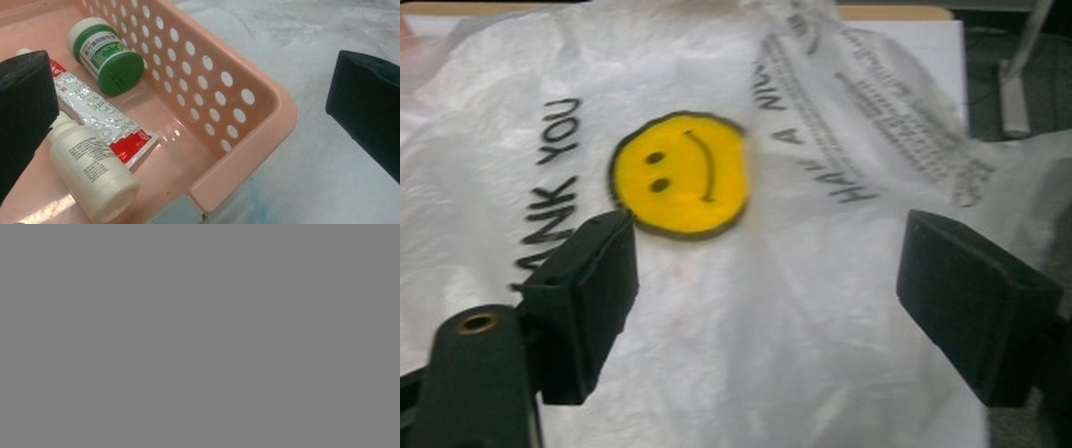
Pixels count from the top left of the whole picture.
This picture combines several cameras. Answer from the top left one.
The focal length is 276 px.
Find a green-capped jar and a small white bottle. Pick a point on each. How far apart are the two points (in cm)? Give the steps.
Green-capped jar: pixel (107, 56), depth ≈ 19.8 cm
Small white bottle: pixel (90, 170), depth ≈ 14.8 cm
Difference in the image plane ≈ 6.5 cm
Depth difference = 19.8 - 14.8 = 5.0 cm
Distance = √(difference in the image plane² + depth difference²) = √(6.5² + 5.0²) = 8.2 cm
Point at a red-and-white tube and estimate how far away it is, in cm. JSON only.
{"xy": [101, 115], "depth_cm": 19.2}
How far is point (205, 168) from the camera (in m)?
0.18
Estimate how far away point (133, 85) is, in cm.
22.4
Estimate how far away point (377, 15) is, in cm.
32.6
